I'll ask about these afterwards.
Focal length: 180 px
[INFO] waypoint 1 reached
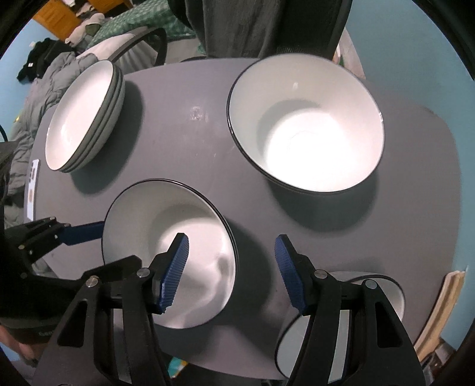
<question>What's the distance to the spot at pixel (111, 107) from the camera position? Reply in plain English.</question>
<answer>The range from the camera to the spot at pixel (111, 107) is 152 mm.</answer>
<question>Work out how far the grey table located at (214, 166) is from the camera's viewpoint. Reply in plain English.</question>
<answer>The grey table located at (214, 166) has a depth from the camera of 167 mm.</answer>
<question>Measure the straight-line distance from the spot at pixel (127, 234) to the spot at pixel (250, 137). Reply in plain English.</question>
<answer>The actual distance between the spot at pixel (127, 234) and the spot at pixel (250, 137) is close to 126 mm.</answer>
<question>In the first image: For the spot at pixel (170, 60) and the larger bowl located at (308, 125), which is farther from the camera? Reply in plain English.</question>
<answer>Out of the spot at pixel (170, 60) and the larger bowl located at (308, 125), the one further from the camera is the spot at pixel (170, 60).</answer>
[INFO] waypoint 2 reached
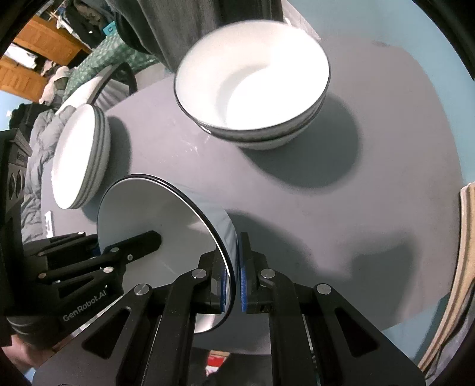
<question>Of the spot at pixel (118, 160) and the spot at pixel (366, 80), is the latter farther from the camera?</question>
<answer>nope</answer>
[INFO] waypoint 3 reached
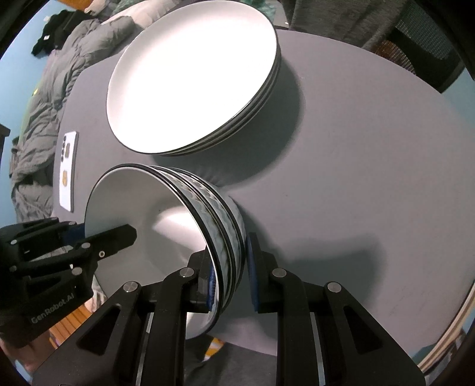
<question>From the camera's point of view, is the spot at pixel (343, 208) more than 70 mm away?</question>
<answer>yep</answer>
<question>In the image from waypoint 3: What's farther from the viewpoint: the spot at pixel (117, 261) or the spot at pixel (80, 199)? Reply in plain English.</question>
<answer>From the camera's viewpoint, the farther of the spot at pixel (117, 261) and the spot at pixel (80, 199) is the spot at pixel (80, 199).</answer>
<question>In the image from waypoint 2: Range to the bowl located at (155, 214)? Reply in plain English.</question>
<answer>Looking through the camera, the bowl located at (155, 214) is about 142 mm away.</answer>
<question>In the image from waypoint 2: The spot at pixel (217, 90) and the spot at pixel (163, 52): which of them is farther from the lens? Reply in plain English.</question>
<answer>Of the spot at pixel (217, 90) and the spot at pixel (163, 52), the camera is farther from the spot at pixel (163, 52).</answer>
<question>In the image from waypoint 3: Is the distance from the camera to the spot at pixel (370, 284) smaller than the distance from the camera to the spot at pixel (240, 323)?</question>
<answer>yep</answer>
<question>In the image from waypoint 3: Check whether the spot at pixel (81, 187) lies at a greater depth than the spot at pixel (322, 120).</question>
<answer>yep</answer>
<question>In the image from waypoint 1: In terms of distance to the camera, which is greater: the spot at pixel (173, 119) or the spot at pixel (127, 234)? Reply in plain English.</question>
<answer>Between the spot at pixel (173, 119) and the spot at pixel (127, 234), the greater distance from the camera belongs to the spot at pixel (173, 119).</answer>
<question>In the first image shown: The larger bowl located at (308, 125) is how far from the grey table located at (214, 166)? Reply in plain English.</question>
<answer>The direct distance between the grey table located at (214, 166) and the larger bowl located at (308, 125) works out to 92 mm.</answer>
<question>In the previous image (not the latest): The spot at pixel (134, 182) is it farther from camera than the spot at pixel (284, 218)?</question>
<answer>nope</answer>
